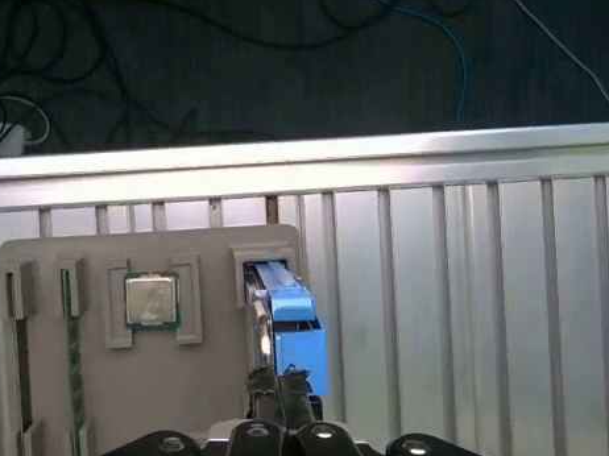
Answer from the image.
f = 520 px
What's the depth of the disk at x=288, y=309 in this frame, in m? Roughly 0.205 m.
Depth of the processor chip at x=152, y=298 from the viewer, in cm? It's about 34.5 cm away.
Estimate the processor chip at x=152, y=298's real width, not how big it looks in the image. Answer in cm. The processor chip at x=152, y=298: about 3.3 cm.
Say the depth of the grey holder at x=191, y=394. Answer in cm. The grey holder at x=191, y=394 sits about 35.9 cm away.
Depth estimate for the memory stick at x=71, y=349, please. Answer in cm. Its depth is about 33.7 cm.
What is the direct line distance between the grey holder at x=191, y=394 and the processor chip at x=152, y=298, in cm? ~7.5 cm
